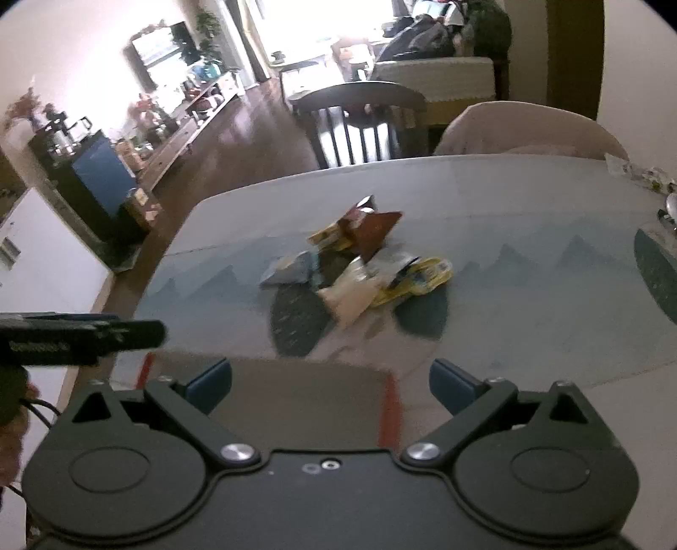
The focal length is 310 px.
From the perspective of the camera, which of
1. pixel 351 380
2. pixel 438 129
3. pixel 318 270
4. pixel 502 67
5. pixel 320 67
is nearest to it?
pixel 351 380

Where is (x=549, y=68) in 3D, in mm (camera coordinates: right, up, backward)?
(1323, 1365, -1194)

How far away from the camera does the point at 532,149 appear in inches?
22.38

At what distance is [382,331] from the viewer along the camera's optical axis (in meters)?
0.38

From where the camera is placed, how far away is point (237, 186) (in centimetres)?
213.0

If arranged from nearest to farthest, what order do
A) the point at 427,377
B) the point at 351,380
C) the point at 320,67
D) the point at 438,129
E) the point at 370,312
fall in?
1. the point at 351,380
2. the point at 427,377
3. the point at 370,312
4. the point at 438,129
5. the point at 320,67

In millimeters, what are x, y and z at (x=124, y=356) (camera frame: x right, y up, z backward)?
(-373, -116, -464)

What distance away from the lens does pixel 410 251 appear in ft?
1.44

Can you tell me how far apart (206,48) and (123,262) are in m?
3.20

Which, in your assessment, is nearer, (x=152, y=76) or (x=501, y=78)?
(x=501, y=78)

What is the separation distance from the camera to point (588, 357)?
0.28 m

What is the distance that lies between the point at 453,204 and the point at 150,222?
2225 mm

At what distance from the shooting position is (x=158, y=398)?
0.242ft

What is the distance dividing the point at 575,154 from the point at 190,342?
0.87 metres

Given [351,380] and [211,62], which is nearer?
[351,380]

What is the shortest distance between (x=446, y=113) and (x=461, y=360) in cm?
179.5

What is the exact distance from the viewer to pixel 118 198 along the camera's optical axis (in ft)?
5.92

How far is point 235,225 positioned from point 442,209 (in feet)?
1.25

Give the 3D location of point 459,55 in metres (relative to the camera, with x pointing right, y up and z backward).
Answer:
(0.742, 1.386, -1.342)

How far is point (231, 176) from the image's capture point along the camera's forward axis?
2.26 metres

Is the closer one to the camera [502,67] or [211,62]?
[502,67]

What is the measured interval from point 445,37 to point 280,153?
150.9 cm

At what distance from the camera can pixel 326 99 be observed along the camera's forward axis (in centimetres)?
88.8
